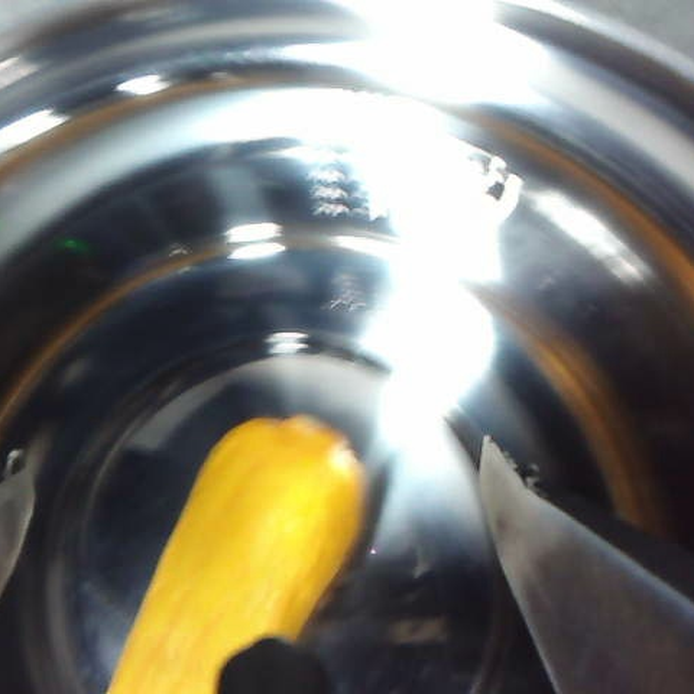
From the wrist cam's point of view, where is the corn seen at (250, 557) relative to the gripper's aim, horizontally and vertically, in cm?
0.2 cm left, 2.9 cm down
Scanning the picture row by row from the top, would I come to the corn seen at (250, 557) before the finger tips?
no
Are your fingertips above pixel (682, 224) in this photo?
no
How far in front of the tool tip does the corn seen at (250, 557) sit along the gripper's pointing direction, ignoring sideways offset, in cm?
about 0.9 cm
